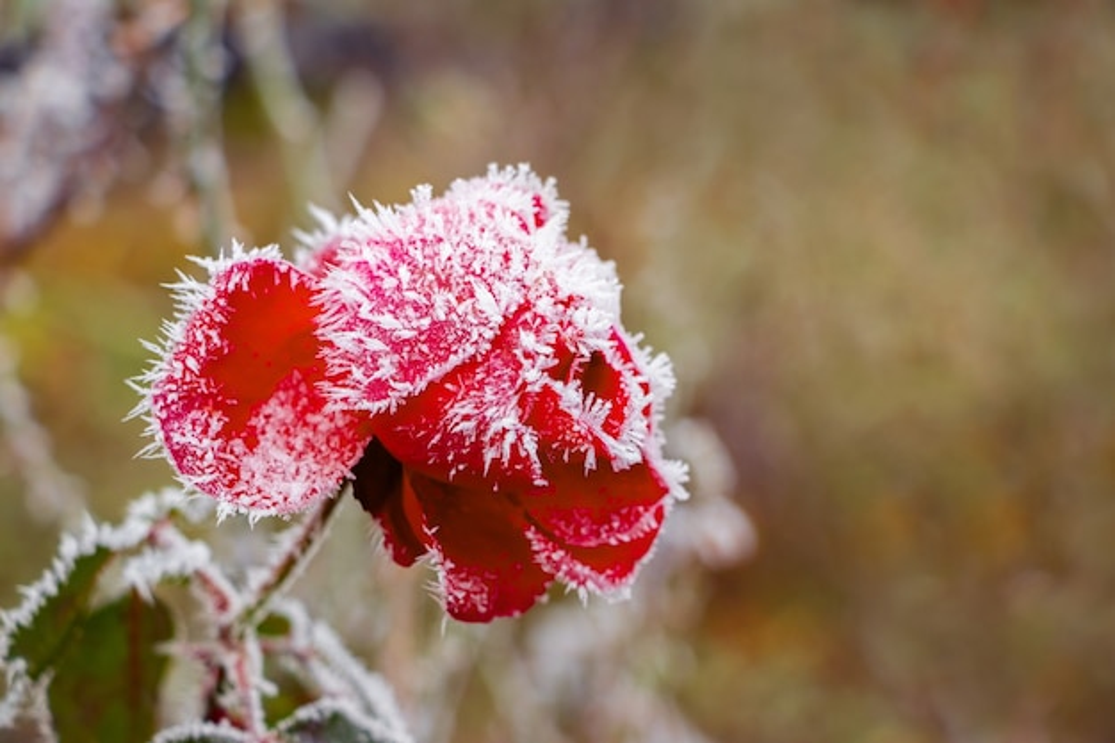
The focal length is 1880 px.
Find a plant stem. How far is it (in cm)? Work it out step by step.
Pixel: (291, 560)
Edge pixels: (241, 628), (346, 485)
Size in the image = √((346 − 241)² + (628 − 485)²) = 177 px
Real size ≈ 2.1 cm
Depth = focal length × real size ÷ size in the image = 1880 × 2.1 ÷ 177 = 22.3 cm
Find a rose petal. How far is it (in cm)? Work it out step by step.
Pixel: (252, 391)
Edge pixels: (227, 261), (275, 512)
Size in the image = √((275 − 227)² + (512 − 261)²) = 256 px
Real size ≈ 2.9 cm
Depth = focal length × real size ÷ size in the image = 1880 × 2.9 ÷ 256 = 21.3 cm
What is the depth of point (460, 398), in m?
0.213
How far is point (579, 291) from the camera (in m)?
0.219
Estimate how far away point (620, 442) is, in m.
0.218
